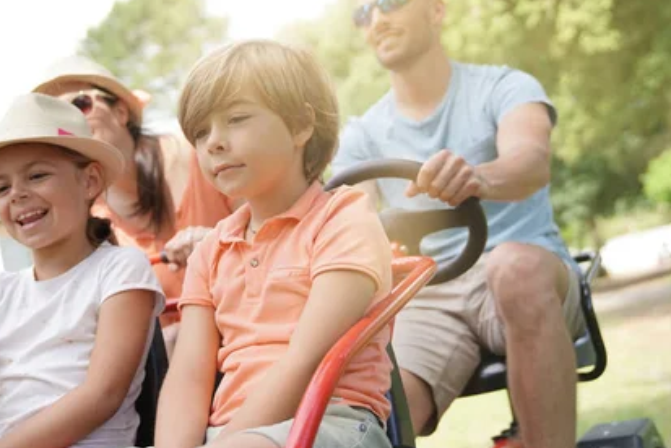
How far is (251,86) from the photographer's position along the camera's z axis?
1.96m

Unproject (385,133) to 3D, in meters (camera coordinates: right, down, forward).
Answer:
(0.15, -0.26, 3.15)

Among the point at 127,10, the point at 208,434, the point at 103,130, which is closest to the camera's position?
the point at 208,434

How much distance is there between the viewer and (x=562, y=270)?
2611 millimetres

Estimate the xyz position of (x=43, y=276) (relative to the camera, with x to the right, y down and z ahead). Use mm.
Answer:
(-664, 120, 2462)

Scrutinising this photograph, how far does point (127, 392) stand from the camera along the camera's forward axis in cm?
225

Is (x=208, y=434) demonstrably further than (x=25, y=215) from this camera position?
No

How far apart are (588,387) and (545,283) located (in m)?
7.04

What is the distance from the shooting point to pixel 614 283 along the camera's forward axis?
21.8 m

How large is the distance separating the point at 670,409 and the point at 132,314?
5.57m

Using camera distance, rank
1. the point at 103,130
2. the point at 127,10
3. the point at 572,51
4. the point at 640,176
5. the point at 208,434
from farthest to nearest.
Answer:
the point at 127,10
the point at 640,176
the point at 572,51
the point at 103,130
the point at 208,434

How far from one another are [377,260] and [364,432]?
0.29m

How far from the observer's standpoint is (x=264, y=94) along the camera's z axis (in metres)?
1.97

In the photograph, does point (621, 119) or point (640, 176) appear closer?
point (621, 119)

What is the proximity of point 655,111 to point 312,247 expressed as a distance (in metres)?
17.4

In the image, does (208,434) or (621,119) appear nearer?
(208,434)

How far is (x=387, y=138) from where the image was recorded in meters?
3.15

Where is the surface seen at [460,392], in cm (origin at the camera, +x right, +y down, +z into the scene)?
(31, 42, 276)

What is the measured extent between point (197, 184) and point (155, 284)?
885 mm

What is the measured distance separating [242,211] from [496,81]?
1.08 metres

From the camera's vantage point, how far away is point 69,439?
2.15 metres

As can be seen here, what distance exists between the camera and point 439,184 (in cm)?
226

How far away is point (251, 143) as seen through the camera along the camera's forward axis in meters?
1.96
